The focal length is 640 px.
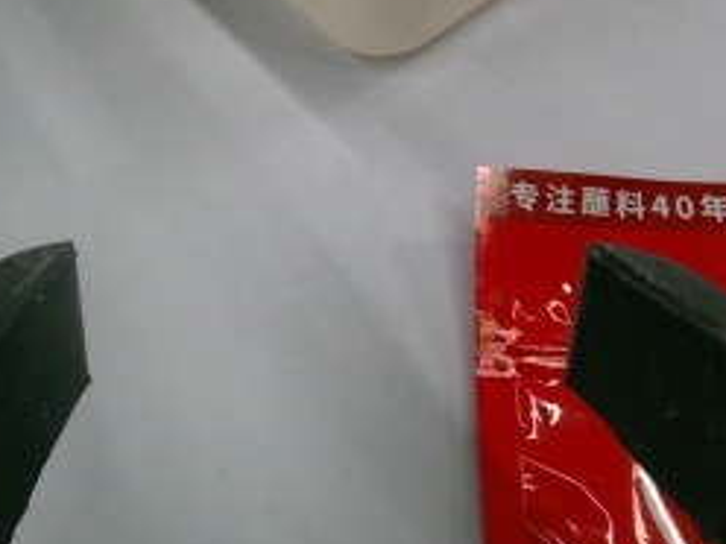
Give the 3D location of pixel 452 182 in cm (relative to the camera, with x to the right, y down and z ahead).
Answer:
(2.5, -2.6, 18.5)

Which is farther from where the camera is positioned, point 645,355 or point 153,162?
point 153,162

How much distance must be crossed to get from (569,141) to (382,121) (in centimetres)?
5.5

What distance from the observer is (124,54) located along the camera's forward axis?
0.716ft

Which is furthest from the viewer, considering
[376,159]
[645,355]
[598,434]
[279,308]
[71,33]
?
[71,33]

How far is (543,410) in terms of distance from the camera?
15.1 cm

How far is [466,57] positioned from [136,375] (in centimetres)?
14.1

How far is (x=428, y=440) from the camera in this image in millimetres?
151

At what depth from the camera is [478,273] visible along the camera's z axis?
16.5 cm

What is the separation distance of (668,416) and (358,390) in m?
0.083

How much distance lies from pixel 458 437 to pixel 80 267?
0.114 meters

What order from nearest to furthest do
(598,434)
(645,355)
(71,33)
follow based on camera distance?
(645,355) → (598,434) → (71,33)

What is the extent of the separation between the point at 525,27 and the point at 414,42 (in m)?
0.040

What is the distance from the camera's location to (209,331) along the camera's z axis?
0.544 ft

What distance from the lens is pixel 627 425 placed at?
0.091 meters

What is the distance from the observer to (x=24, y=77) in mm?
215

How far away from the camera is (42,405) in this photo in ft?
0.248

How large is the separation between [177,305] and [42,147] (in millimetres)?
81

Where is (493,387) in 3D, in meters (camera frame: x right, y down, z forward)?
(0.030, 0.027, 0.154)

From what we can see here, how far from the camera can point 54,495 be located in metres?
0.147

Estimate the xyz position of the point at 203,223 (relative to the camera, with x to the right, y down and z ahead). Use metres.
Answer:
(-0.047, -0.014, 0.182)

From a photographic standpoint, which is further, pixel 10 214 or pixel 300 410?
pixel 10 214

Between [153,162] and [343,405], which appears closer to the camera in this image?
[343,405]
